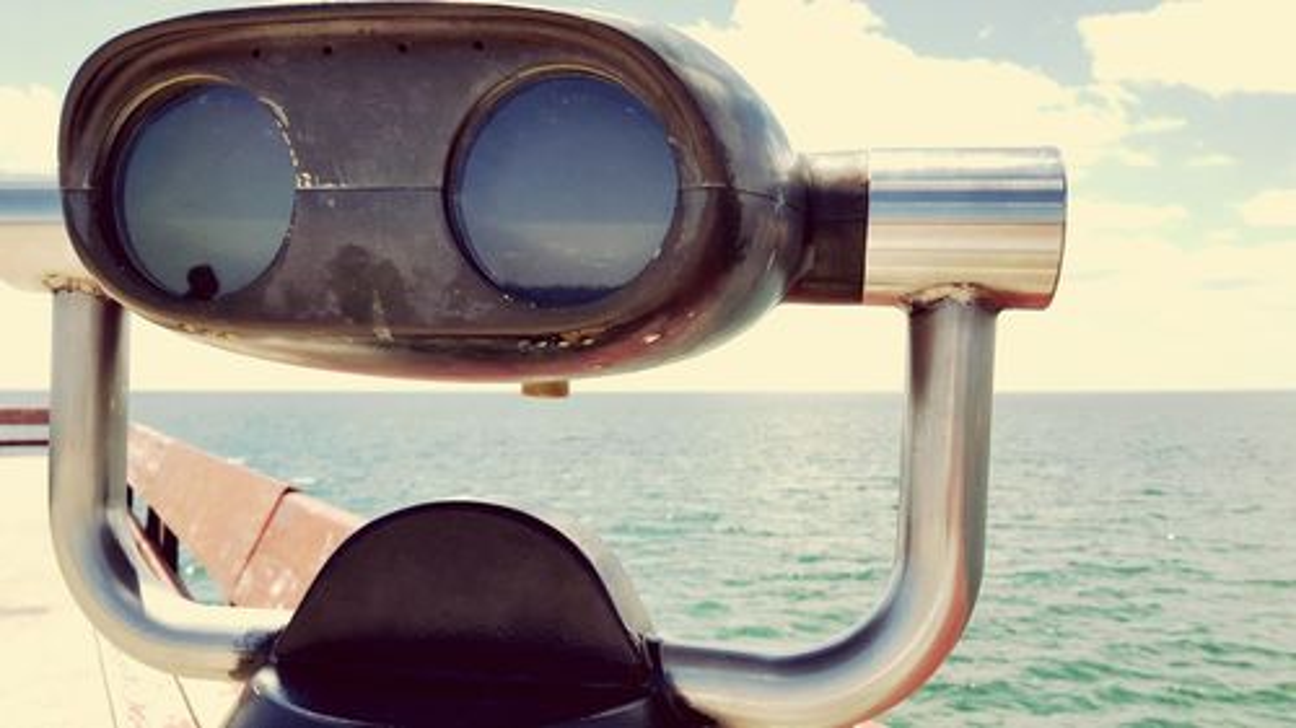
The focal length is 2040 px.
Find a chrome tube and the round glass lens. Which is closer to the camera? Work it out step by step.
Chrome tube: at (916, 563), depth ≈ 94.6 cm
Round glass lens: at (566, 190), depth ≈ 85.2 cm
Compare the depths: 85.2 < 94.6
Answer: round glass lens
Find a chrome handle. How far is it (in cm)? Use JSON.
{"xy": [107, 511], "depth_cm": 108.9}
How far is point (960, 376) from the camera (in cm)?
94.0
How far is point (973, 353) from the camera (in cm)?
94.2
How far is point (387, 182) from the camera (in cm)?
84.5
